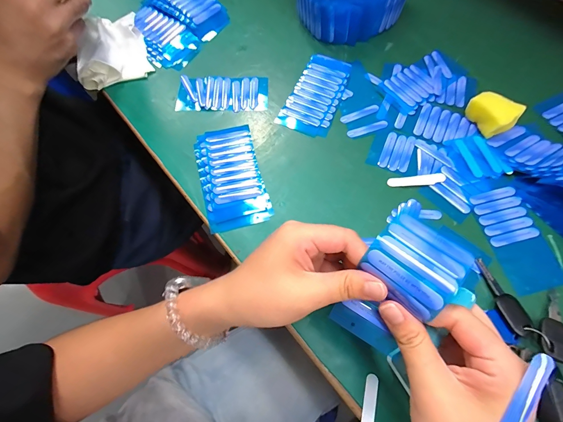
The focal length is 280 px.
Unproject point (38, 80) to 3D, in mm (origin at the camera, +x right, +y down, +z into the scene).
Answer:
(-266, -143, 311)

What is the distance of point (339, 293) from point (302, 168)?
0.578ft

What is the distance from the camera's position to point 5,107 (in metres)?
0.298

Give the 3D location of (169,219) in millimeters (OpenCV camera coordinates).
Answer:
(-225, 18, 569)

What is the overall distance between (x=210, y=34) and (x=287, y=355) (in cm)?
47.5

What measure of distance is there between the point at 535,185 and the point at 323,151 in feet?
0.733

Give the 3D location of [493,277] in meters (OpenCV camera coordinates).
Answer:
(0.204, 0.064, 0.273)

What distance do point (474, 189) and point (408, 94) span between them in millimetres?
146

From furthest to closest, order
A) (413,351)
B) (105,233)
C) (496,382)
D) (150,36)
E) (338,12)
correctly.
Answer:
(105,233)
(150,36)
(338,12)
(413,351)
(496,382)

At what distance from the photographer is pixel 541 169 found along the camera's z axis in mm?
293

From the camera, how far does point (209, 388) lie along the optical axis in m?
0.393

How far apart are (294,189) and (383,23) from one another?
281mm

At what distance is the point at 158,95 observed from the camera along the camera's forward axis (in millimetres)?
384

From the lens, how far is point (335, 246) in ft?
0.643

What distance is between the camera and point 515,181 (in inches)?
12.24

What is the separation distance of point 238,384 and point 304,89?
1.333ft

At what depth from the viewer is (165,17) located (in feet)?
1.384

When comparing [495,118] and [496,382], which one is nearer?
[496,382]

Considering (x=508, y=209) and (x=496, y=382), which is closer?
(x=496, y=382)

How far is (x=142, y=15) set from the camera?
427mm

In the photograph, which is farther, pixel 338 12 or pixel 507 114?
pixel 338 12

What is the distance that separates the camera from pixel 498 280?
272 millimetres

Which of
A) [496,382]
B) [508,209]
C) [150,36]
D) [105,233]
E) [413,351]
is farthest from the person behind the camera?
[105,233]
